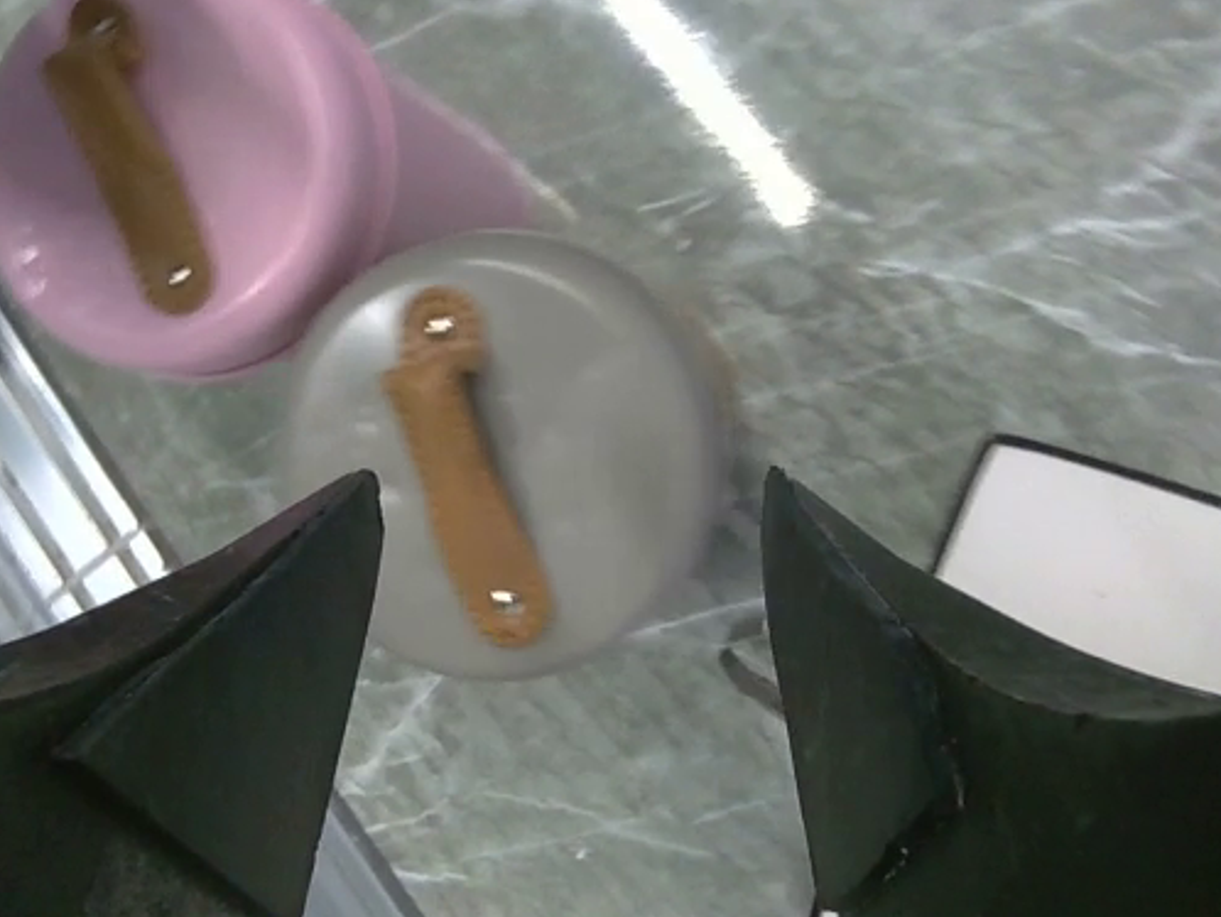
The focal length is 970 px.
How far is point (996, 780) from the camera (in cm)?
5.9
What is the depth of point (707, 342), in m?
0.37
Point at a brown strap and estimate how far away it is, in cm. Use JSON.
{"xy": [87, 69], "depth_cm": 22.4}
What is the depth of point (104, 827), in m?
0.07
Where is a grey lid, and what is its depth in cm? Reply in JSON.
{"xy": [594, 395], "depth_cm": 21.4}
